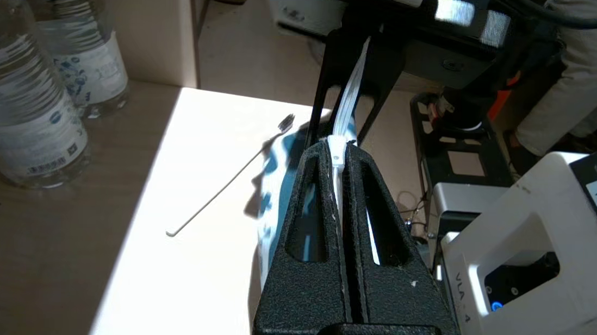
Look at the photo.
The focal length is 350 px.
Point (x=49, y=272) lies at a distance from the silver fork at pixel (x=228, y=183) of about 15.5 centimeters.
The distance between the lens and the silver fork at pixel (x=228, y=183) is 34.2 centimeters.
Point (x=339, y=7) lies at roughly 19.0 centimeters from the camera.
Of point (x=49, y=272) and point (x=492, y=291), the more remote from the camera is point (x=492, y=291).
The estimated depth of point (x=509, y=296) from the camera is 46.4 centimeters.
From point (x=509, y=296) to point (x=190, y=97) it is 48.2 centimeters.
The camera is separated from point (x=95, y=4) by 29.6 centimeters.
